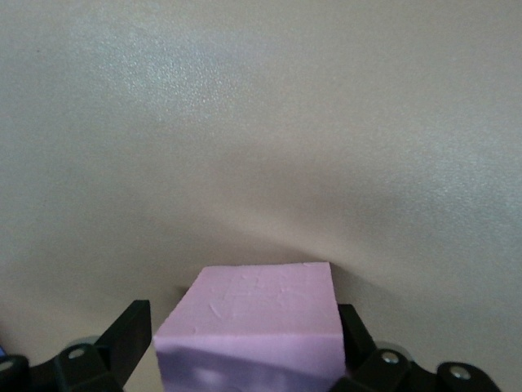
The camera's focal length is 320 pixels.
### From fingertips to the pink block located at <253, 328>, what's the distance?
5.9 centimeters.

